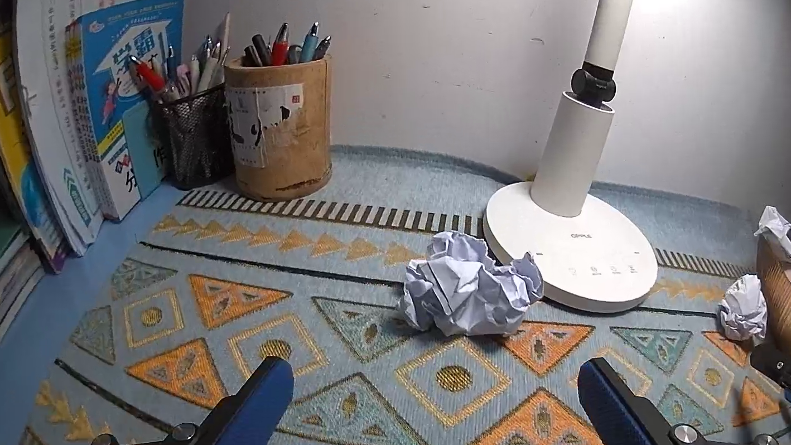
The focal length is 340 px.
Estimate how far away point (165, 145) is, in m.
0.277
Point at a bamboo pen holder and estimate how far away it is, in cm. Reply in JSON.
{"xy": [280, 129], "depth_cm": 23.6}
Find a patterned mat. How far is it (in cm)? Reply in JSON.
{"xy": [158, 313], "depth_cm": 17.3}
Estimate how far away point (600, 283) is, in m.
0.221
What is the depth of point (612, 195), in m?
0.343
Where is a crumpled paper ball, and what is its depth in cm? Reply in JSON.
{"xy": [470, 288], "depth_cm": 17.2}
